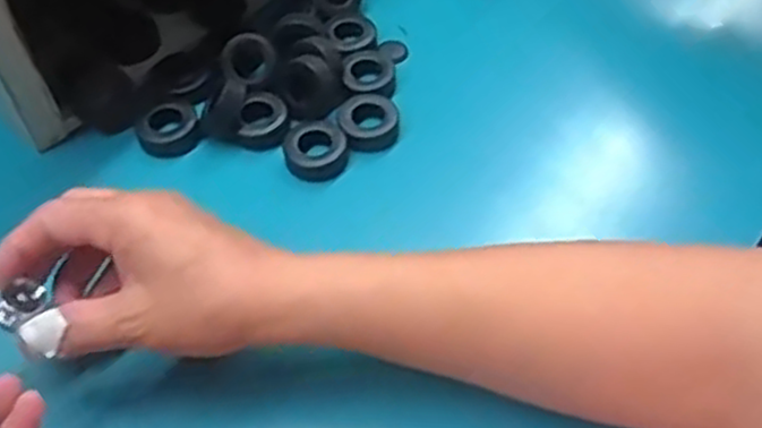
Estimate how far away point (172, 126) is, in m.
0.491
